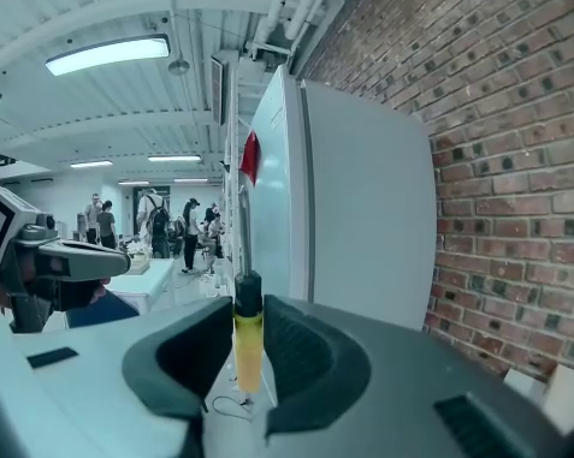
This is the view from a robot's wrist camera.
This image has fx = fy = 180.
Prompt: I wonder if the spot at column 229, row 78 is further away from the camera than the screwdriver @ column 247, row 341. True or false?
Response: true

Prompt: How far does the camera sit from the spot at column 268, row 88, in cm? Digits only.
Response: 36.8

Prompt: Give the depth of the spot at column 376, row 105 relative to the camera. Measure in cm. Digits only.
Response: 41.8

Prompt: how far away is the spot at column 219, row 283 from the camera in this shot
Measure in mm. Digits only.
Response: 2394

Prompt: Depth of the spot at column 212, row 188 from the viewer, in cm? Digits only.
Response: 357.0

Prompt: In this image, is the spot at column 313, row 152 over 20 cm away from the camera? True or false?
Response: true

